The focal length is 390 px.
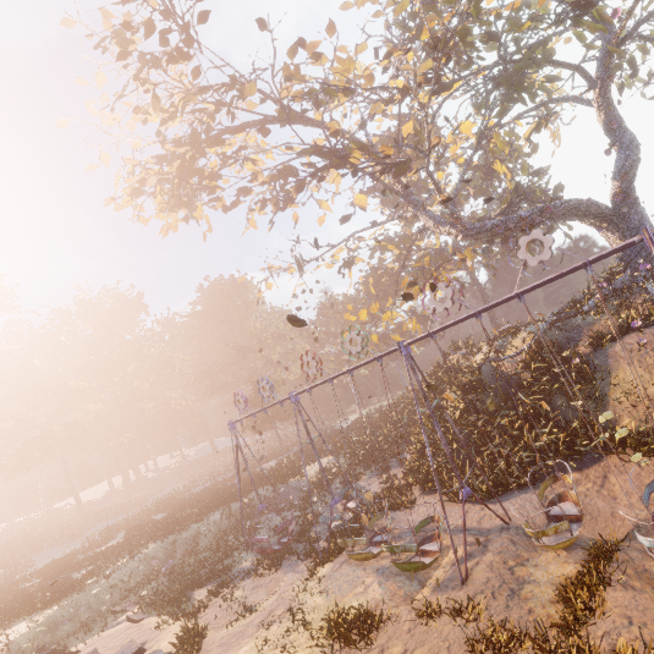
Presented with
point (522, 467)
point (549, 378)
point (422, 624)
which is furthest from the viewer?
point (549, 378)

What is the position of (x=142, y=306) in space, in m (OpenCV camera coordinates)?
(-33.47, -3.46, 72.45)

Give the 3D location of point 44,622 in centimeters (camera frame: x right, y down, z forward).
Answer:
(-1263, 1330, 1704)

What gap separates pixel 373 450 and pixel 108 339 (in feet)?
184

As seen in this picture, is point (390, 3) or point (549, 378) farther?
point (390, 3)

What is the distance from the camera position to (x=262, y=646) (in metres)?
9.85

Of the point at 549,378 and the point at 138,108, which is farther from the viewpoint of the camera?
the point at 138,108

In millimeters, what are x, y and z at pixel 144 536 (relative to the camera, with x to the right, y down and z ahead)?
(-11986, 13860, 25276)

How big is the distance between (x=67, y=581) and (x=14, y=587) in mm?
9702

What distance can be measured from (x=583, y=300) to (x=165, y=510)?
38.3 meters

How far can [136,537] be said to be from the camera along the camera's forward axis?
27.6 m

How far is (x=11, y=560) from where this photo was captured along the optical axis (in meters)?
41.6

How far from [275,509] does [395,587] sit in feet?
50.1

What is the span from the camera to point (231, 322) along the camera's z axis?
59636 millimetres

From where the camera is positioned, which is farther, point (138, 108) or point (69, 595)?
point (69, 595)

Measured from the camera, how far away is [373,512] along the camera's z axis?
15.8 meters

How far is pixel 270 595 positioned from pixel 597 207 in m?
22.9

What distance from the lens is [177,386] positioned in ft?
238

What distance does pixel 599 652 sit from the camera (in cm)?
588

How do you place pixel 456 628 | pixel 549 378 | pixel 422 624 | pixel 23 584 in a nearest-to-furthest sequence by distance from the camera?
pixel 456 628, pixel 422 624, pixel 549 378, pixel 23 584

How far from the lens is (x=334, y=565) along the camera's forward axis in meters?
13.1

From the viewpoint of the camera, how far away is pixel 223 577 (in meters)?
15.3

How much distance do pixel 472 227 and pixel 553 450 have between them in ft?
38.4
